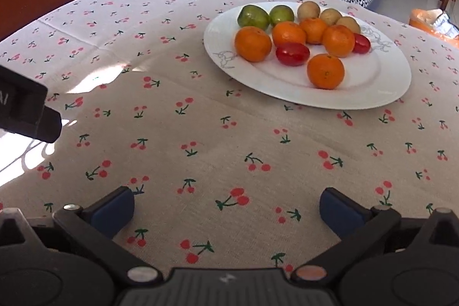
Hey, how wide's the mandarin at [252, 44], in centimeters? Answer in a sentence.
The physical width of the mandarin at [252, 44] comes out to 3.2 centimeters.
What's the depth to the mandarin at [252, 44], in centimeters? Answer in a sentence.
In camera coordinates, the mandarin at [252, 44] has a depth of 23.1 centimeters.
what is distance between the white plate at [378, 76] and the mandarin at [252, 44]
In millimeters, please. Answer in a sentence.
The actual distance between the white plate at [378, 76] and the mandarin at [252, 44] is close to 117 millimeters.
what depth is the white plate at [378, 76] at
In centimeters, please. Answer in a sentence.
From the viewpoint of this photo, the white plate at [378, 76] is 22.9 centimeters away.
